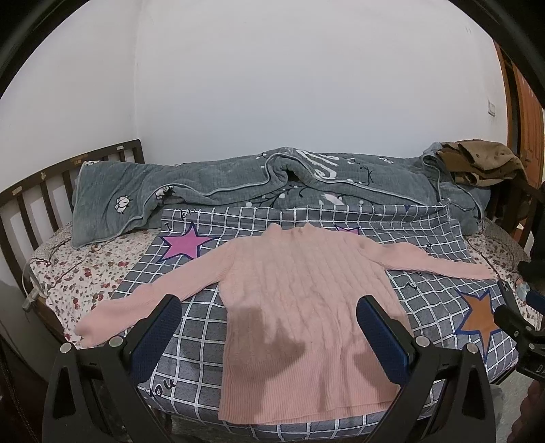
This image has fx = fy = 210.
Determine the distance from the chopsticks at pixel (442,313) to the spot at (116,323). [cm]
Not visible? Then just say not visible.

not visible

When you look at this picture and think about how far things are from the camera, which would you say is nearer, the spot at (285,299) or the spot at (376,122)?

the spot at (285,299)

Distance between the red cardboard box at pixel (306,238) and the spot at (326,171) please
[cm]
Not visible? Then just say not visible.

not visible

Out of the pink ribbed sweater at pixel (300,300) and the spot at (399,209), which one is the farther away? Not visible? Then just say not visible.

the spot at (399,209)

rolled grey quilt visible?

yep

